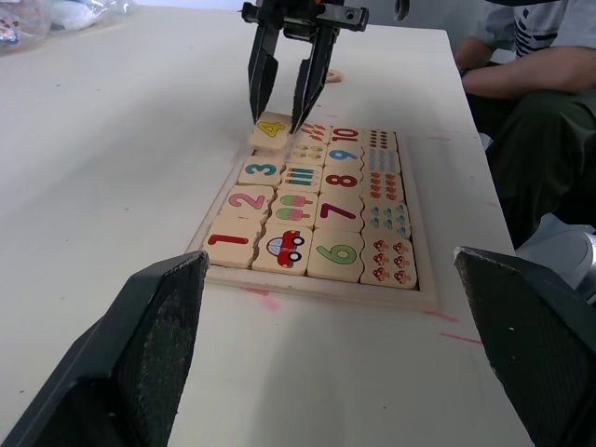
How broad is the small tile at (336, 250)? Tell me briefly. The small tile at (336, 250) measures 1.0 inches across.
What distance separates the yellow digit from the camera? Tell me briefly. From the viewpoint of this photo, the yellow digit is 11.4 inches away.
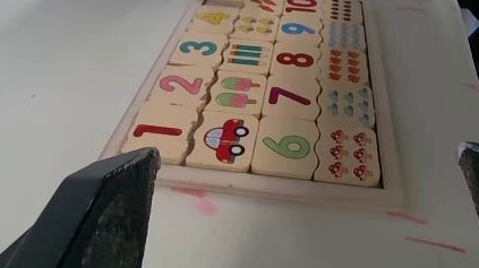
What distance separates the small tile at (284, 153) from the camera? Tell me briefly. From the viewpoint of this photo, the small tile at (284, 153) is 7.9 inches away.
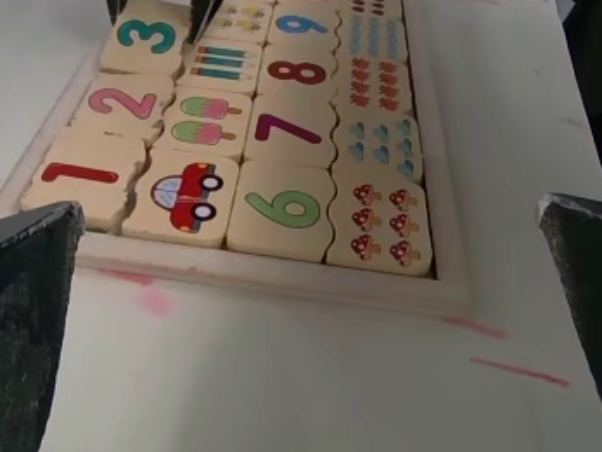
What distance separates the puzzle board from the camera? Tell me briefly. From the viewpoint of this photo, the puzzle board is 8.2 inches away.
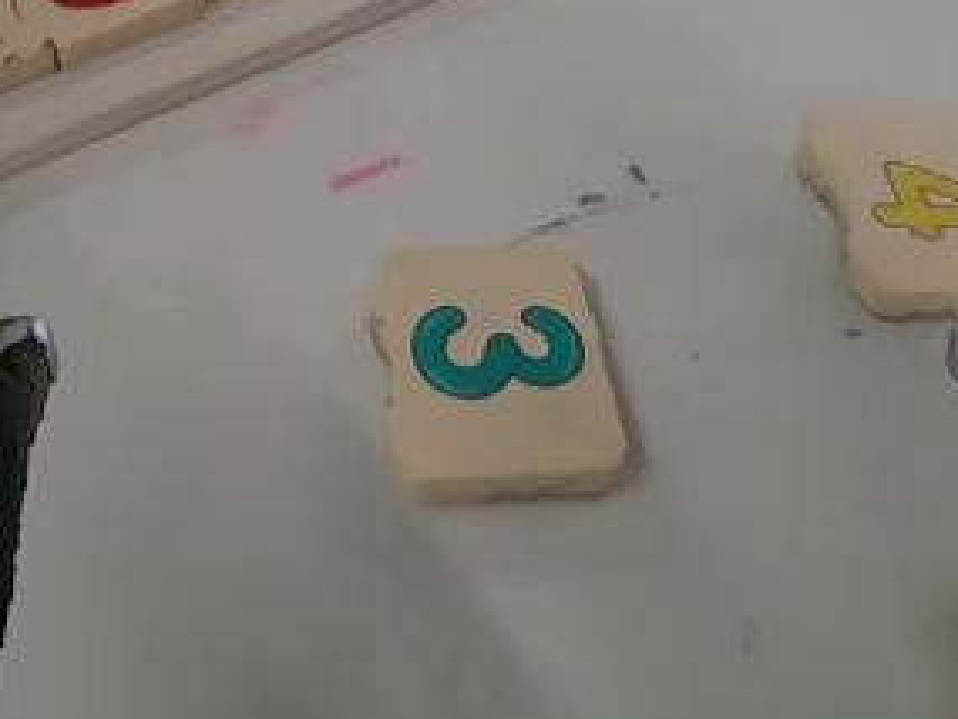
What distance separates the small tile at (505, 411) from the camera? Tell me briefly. From the viewpoint of this photo, the small tile at (505, 411) is 6.2 inches away.
